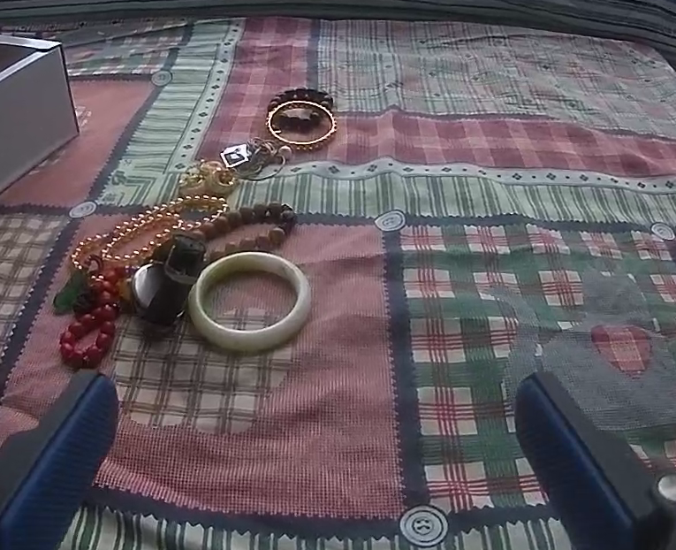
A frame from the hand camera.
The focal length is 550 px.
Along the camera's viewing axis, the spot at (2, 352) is 0.30 metres out.
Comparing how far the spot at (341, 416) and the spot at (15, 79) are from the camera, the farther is the spot at (15, 79).
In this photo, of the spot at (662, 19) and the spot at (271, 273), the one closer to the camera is the spot at (271, 273).
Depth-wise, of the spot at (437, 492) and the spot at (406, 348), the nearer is the spot at (437, 492).
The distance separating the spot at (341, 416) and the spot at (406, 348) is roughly 0.06 metres.
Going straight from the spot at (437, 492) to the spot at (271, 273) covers 0.18 metres.
